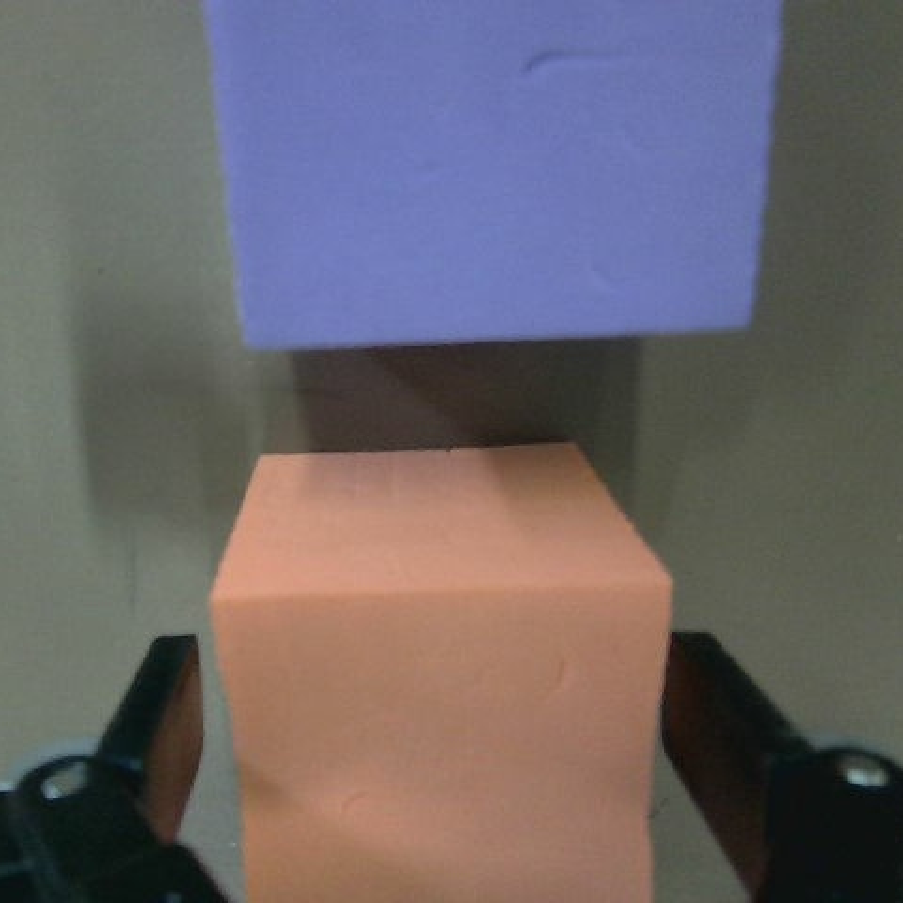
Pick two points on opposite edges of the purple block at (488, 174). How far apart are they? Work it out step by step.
Real size ≈ 5.9 cm
Endpoints: (224, 174), (766, 174)
Size in pixels = 766 - 224 = 542 px
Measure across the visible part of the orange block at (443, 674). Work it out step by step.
Real size ≈ 6.0 cm
Endpoints: (222, 674), (663, 674)
Size in pixels = 663 - 222 = 441 px
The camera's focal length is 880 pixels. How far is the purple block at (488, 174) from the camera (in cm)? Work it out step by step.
Depth = focal length × real size / size in pixels = 880 × 5.9 / 542 = 9.6 cm
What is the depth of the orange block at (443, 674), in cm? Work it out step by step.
Depth = focal length × real size / size in pixels = 880 × 6.0 / 441 = 12.0 cm
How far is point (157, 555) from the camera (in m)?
0.18
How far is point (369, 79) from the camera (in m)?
0.09
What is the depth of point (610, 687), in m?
0.12
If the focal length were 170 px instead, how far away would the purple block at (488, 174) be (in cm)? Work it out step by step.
Depth = focal length × real size / size in pixels = 170 × 5.9 / 542 = 1.9 cm
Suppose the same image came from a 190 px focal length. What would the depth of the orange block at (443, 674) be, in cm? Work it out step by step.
Depth = focal length × real size / size in pixels = 190 × 6.0 / 441 = 2.6 cm
